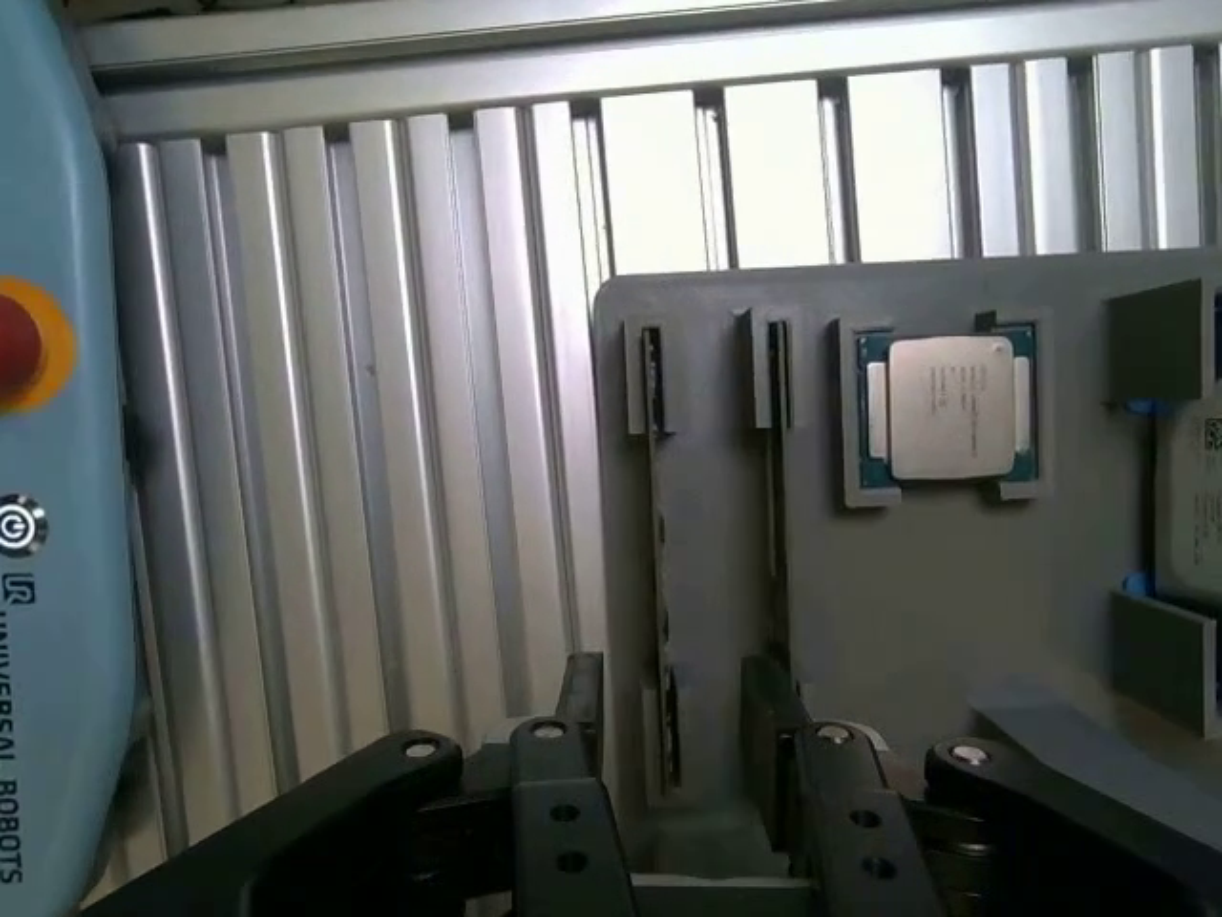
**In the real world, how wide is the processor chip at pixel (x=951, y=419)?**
1.5 inches

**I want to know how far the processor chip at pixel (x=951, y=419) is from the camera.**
8.8 inches

